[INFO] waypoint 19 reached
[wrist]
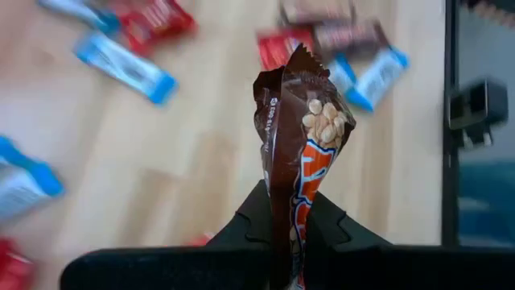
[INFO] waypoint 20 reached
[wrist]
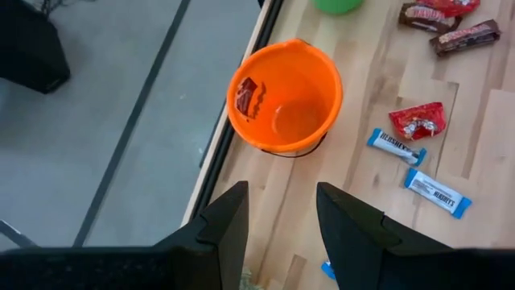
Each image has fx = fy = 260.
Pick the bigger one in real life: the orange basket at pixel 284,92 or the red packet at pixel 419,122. the orange basket
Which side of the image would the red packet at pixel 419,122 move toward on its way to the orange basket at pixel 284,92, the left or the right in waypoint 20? left
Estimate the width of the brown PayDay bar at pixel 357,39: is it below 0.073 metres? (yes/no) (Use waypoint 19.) yes
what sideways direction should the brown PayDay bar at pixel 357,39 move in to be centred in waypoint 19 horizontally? left
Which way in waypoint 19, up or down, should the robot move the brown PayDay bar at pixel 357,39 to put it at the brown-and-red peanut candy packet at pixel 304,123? down
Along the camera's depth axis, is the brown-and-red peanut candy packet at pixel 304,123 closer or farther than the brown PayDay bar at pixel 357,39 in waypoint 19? closer
